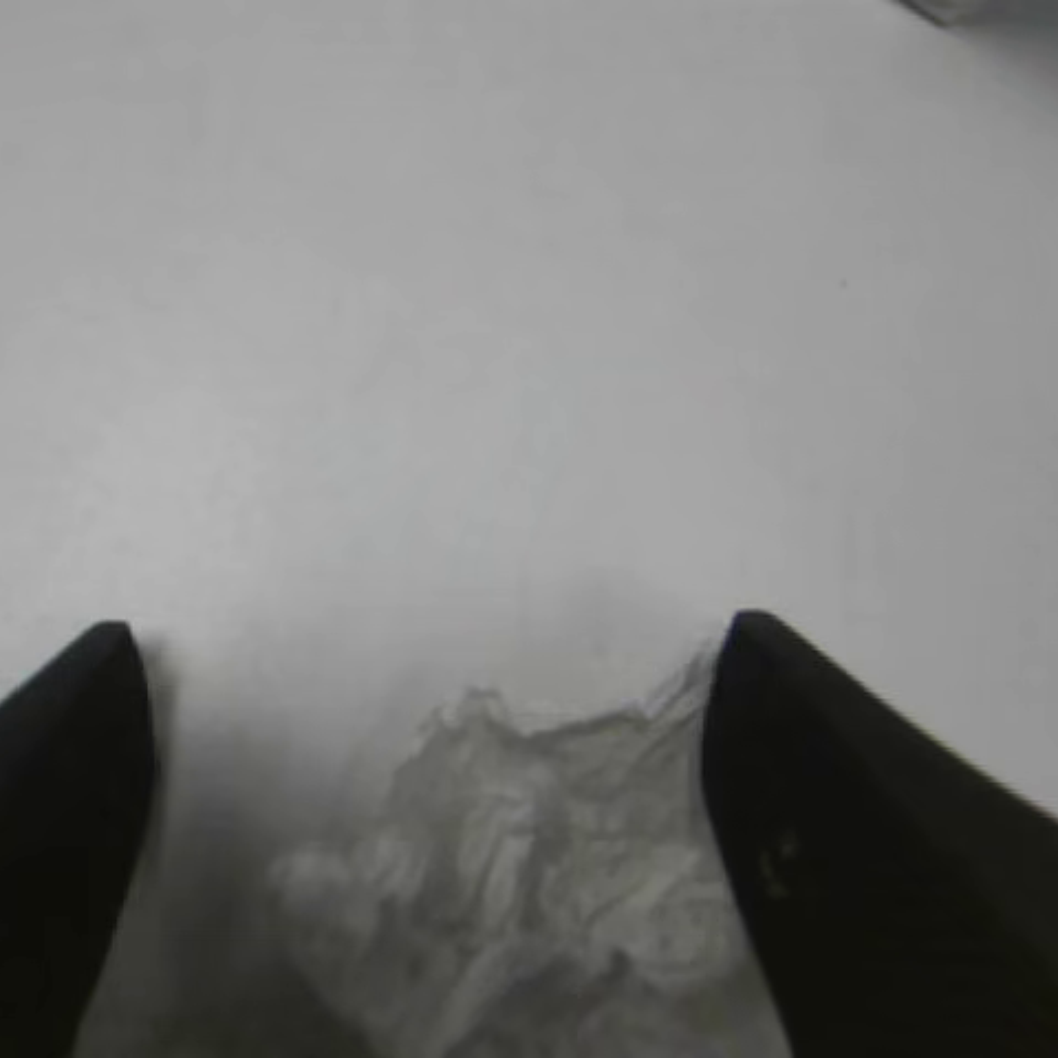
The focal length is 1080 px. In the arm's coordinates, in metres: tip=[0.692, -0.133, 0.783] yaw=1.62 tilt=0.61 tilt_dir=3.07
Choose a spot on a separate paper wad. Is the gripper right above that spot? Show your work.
Separate paper wad: pixel (530, 871)
Where the gripper would land: (435, 715)
Gap right in the image ≈ 0.009 m
Gap up in the image ≈ -0.015 m
Image right, in the arm's axes = (cos(yaw), sin(yaw)) = (cos(1.62), sin(1.62)) = (-0.049, 0.999)
Image up, in the arm's axes = (-sin(yaw), cos(yaw)) = (-0.999, -0.049)
Move = gap right · image right + gap up · image up = 0.009 · (-0.049, 0.999) + (-0.015) · (-0.999, -0.049) = (0.015, 0.010) m
Target = tip + move = (0.692, -0.133) + (0.015, 0.010) = (0.707, -0.123) m
Length of the move = √(0.015² + 0.010²) = 0.018 m
Lined up (within 0.02 m)? 0.018 < 0.02, so yes
